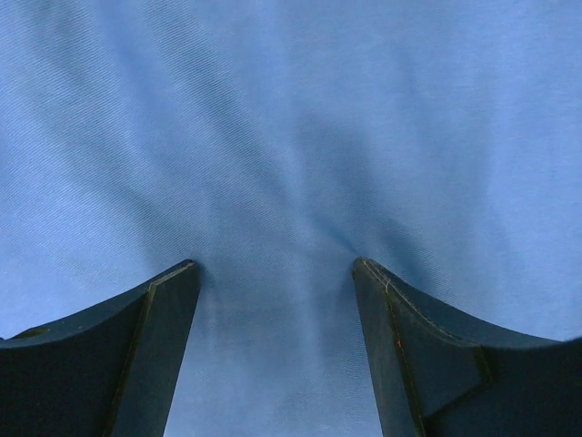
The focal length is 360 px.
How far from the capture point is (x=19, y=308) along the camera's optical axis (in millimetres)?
152

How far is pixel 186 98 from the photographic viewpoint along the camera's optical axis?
13.0 centimetres

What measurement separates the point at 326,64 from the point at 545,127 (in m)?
0.084

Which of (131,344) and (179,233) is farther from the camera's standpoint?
(179,233)

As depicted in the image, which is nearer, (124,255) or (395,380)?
(395,380)

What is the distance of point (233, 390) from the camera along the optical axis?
160mm

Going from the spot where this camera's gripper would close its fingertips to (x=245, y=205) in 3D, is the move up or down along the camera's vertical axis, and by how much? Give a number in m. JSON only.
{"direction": "up", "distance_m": 0.025}

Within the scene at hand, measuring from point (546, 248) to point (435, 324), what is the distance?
9.6cm

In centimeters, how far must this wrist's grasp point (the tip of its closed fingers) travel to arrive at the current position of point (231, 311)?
2.7

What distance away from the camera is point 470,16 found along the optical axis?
0.400 feet

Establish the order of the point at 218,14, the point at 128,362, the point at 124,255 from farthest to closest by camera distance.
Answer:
the point at 124,255 > the point at 218,14 > the point at 128,362

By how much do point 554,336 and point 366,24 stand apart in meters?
0.149

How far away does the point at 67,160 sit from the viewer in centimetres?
13.6

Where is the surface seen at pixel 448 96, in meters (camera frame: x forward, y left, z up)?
(0.128, -0.056, 0.046)

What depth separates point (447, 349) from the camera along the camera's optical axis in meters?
0.064

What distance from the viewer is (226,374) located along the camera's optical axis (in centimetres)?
15.7

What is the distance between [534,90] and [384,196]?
6.5 centimetres

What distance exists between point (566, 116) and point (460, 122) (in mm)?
38

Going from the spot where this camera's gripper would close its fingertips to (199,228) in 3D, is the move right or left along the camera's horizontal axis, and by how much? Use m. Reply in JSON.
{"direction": "left", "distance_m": 0.030}

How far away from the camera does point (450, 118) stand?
13.0cm

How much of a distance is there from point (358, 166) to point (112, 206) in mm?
97

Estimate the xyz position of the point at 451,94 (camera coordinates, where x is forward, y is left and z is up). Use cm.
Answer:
(12.8, -5.7, 4.7)

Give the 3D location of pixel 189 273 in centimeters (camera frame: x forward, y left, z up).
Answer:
(13.5, 4.0, -1.9)

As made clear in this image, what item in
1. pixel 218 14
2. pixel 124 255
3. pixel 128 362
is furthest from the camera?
pixel 124 255

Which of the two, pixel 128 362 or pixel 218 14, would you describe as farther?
pixel 218 14

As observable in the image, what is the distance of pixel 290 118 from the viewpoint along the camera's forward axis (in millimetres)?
131

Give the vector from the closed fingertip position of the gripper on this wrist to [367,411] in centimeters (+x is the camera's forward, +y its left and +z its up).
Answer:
(1.3, -4.1, -6.7)
